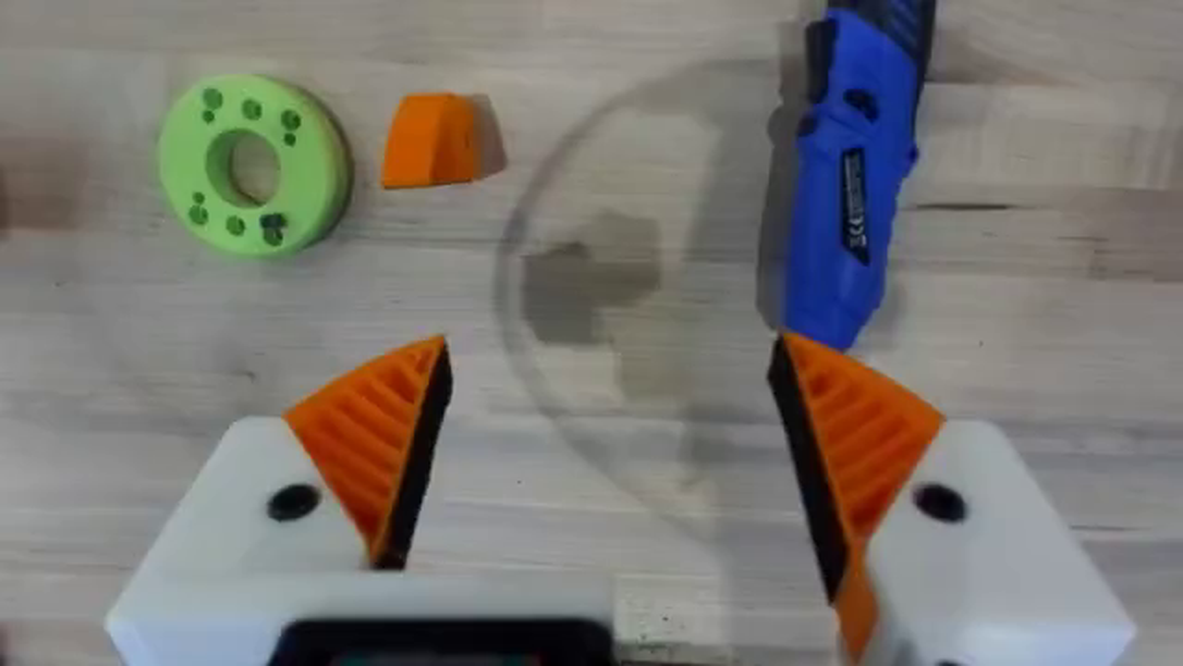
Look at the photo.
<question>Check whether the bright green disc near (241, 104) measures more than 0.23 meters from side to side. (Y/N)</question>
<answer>N</answer>
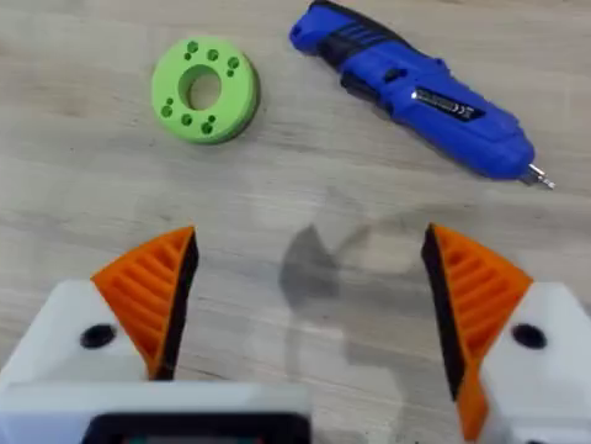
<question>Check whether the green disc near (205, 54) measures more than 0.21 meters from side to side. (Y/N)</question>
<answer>N</answer>
